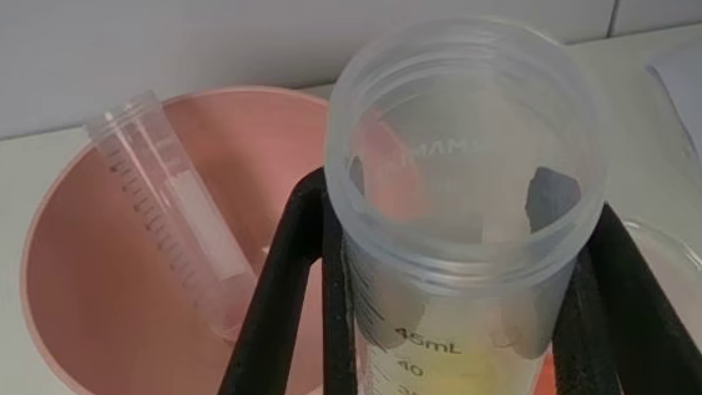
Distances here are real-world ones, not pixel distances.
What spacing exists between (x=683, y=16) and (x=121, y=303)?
33.6 cm

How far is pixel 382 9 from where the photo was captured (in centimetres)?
40.8

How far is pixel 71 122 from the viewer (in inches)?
17.14

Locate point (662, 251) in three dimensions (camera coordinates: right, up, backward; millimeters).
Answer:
(100, -17, -254)

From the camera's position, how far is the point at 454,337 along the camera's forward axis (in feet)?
0.349

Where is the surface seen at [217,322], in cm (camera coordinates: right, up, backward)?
(-5.6, -5.3, -33.9)

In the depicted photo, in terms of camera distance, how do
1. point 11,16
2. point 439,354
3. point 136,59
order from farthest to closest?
1. point 136,59
2. point 11,16
3. point 439,354

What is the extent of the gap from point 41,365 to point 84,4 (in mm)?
165

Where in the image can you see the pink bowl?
(107,338)

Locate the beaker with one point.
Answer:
(695,300)

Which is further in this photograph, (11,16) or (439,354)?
(11,16)

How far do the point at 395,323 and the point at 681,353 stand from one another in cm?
3.7

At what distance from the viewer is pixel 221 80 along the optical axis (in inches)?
16.87

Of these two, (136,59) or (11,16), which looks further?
(136,59)

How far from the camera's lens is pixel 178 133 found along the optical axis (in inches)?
13.84

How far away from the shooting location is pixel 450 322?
0.338 ft

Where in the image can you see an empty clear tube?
(168, 198)

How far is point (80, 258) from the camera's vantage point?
0.328m

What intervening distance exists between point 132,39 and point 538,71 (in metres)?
0.323

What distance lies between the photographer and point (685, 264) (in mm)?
248
